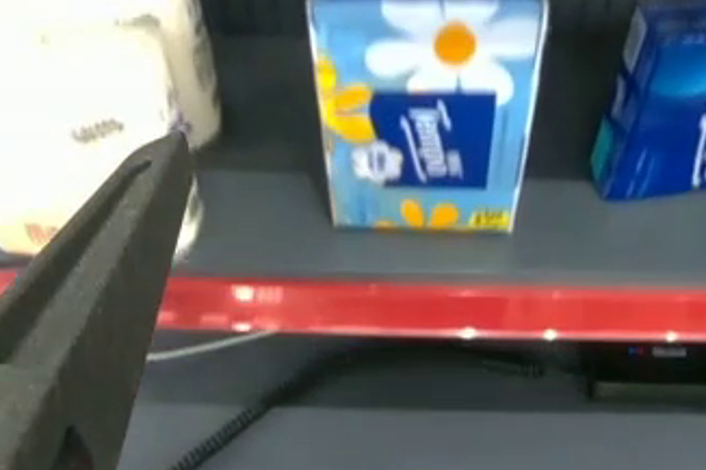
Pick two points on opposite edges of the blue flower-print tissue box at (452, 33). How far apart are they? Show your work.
Physical size ≈ 13.0 cm
Edge pixels: (312, 33), (544, 33)
Apparent size = 544 - 312 = 232 px
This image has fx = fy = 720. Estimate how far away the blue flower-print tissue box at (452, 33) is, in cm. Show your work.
Depth = focal length * physical size / apparent size = 720 * 13.0 / 232 = 40.3 cm
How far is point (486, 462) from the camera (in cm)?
80.1
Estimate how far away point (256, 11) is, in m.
0.673
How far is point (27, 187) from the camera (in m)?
0.467
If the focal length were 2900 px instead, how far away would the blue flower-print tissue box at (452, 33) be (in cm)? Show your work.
Depth = focal length * physical size / apparent size = 2900 * 13.0 / 232 = 162.5 cm
